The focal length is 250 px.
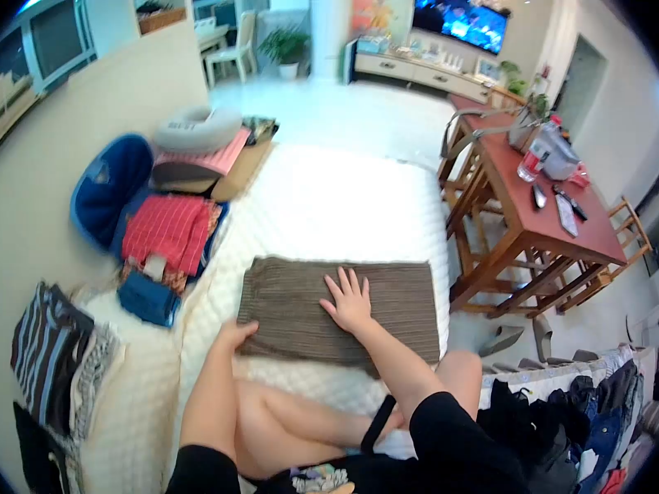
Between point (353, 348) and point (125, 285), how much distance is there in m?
0.579

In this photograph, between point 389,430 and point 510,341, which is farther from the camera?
point 510,341

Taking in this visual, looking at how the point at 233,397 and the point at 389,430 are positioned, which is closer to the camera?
the point at 233,397

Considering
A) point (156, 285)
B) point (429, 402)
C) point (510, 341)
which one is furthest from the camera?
point (510, 341)

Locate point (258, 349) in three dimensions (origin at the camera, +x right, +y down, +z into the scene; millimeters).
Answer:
(-156, 229, 516)

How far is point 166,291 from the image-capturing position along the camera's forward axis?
51.2cm

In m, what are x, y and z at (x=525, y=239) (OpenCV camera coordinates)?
(0.526, -0.026, 0.527)

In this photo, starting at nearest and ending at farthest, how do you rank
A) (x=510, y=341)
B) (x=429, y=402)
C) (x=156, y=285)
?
(x=429, y=402)
(x=156, y=285)
(x=510, y=341)

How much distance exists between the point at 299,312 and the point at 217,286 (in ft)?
0.720

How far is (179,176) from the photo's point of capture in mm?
809

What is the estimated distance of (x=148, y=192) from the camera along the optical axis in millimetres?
603

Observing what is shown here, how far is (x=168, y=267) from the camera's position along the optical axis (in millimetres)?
510

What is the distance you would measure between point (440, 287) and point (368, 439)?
427 millimetres

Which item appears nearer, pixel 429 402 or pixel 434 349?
pixel 429 402

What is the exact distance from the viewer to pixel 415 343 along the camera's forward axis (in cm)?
55.0

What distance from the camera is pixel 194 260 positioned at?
1.756ft

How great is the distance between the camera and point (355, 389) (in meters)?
0.515

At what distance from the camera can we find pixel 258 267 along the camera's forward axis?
0.595 metres

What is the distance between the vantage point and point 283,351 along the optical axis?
1.713ft

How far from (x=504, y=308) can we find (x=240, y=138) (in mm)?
1293

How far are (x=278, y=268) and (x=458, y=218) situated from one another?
2.325 feet

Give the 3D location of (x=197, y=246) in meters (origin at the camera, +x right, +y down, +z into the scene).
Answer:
(-0.314, -0.004, 0.546)

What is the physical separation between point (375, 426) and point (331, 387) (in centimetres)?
14.1
